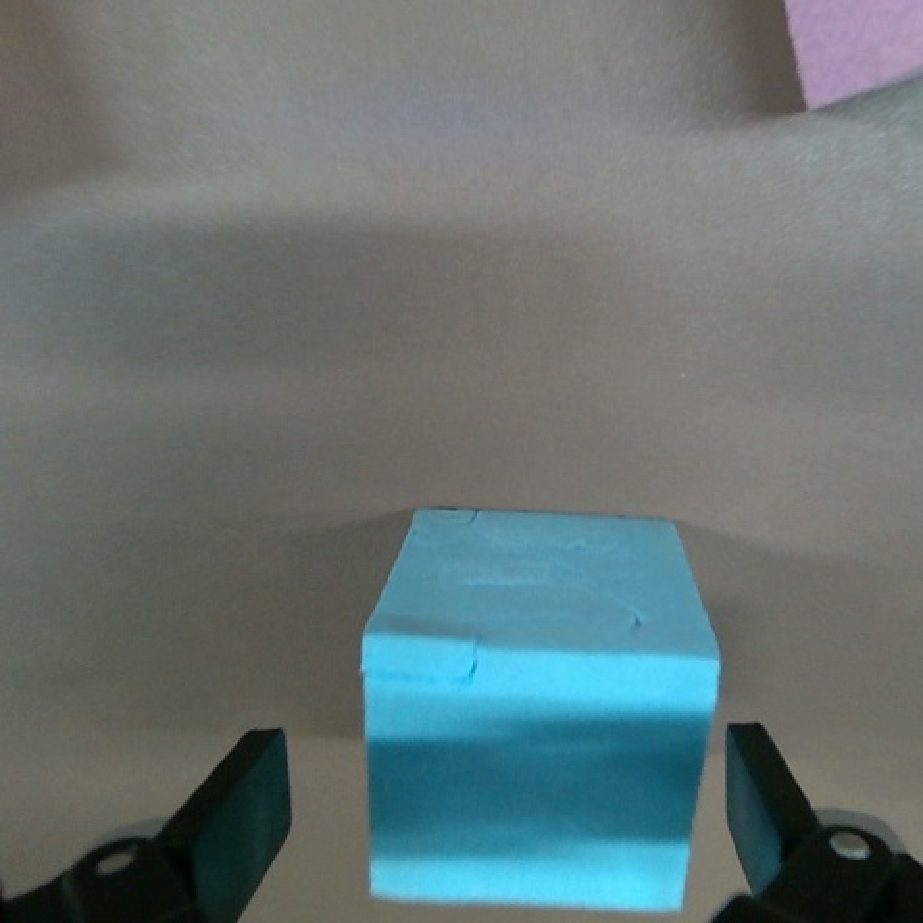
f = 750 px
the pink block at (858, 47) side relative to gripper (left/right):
Right
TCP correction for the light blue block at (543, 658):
1 cm to the right, then 3 cm up
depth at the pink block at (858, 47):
12 cm
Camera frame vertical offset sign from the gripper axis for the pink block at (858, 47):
Up
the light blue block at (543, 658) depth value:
12 cm
